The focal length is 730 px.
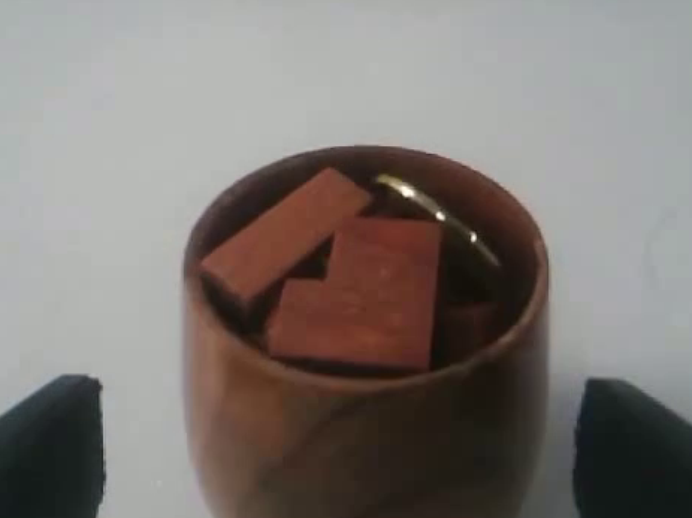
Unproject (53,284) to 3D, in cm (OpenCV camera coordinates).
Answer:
(-9.4, 0.8, 23.5)

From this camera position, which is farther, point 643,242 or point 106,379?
point 643,242

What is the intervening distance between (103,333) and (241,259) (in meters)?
0.11

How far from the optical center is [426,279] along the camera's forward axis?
122mm

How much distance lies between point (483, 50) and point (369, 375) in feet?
0.96

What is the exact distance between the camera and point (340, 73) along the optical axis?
0.35 metres

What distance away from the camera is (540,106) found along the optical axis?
32.5 centimetres

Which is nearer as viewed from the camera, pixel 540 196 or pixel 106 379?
pixel 106 379

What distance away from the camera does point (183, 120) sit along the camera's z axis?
0.32 metres

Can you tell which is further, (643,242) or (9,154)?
(9,154)

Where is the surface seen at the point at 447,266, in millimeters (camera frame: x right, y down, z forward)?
(19, 1, 135)

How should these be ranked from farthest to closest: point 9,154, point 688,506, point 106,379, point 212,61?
point 212,61 > point 9,154 > point 106,379 > point 688,506

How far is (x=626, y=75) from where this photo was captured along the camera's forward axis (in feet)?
1.14

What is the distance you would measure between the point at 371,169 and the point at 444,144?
0.16 metres

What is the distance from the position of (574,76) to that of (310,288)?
0.877 feet

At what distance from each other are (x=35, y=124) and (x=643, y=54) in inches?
11.39

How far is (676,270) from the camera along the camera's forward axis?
0.24 m

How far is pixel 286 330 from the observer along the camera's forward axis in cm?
11.8

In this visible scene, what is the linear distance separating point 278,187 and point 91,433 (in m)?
0.06

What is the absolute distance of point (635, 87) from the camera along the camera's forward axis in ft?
1.11

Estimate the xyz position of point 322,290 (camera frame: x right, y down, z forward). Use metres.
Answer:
(-0.004, 0.005, 0.122)

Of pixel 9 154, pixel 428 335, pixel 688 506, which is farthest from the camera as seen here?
pixel 9 154

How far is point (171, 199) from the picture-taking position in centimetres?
27.2
